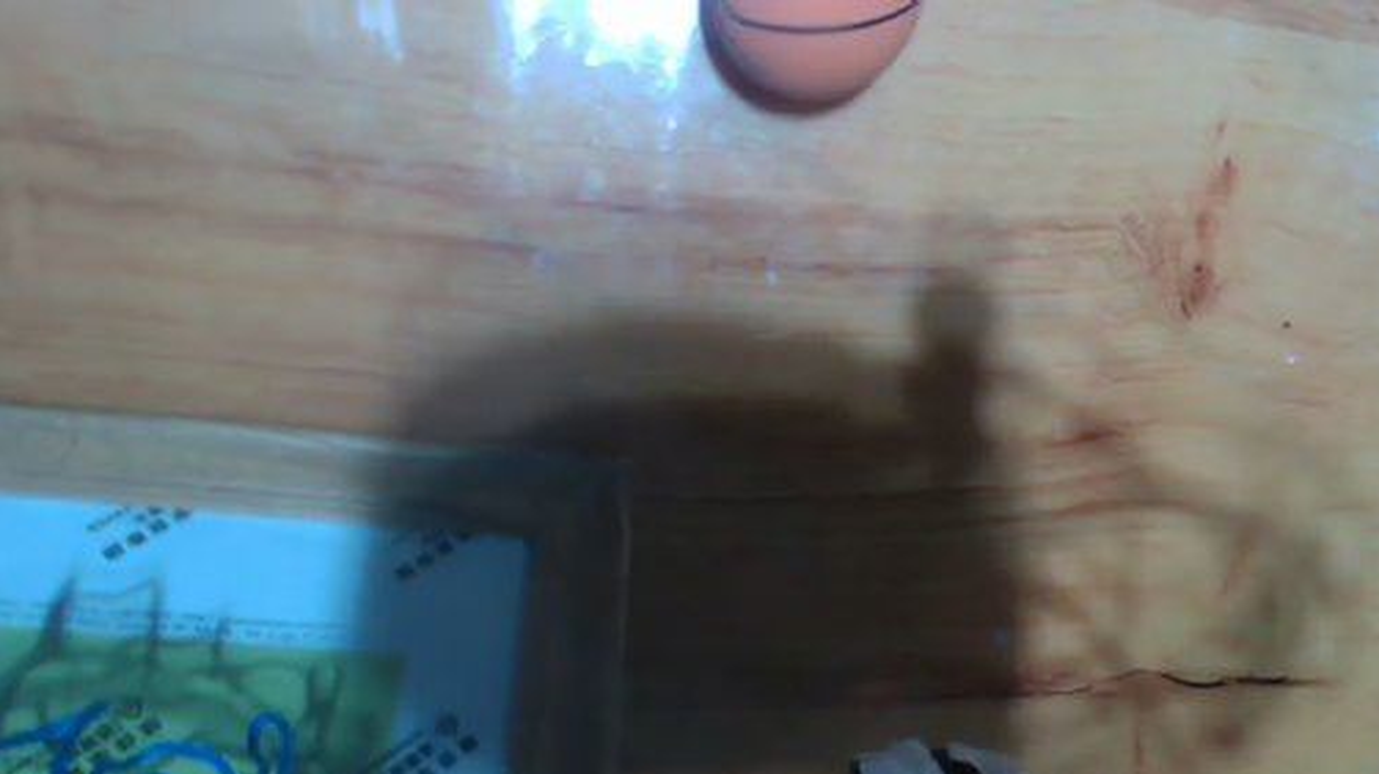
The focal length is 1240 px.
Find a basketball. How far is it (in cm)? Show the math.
Pixel: (813, 50)
Edges: (725, 52), (898, 52)
Apparent span = 898 − 725 = 173 px
True span ≈ 4.7 cm
Distance = focal length × true span / apparent span = 1240 × 4.7 / 173 = 33.7 cm
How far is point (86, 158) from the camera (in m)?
0.371
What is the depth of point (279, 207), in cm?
38.0
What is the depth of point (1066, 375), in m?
0.416
